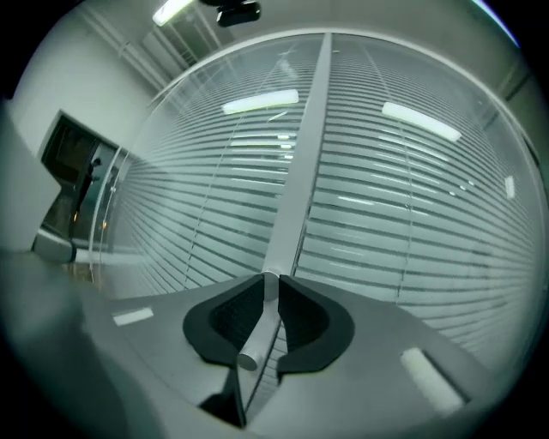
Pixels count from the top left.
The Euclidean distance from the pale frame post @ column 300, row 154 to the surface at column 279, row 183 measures 5.7 centimeters.
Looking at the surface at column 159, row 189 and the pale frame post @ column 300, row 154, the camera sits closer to the pale frame post @ column 300, row 154.
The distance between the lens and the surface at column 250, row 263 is 19.3 centimeters.
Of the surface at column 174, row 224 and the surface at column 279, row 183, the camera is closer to the surface at column 279, row 183.
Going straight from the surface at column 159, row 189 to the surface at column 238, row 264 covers 35.3 centimeters.
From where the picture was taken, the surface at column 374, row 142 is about 17.2 centimeters away.
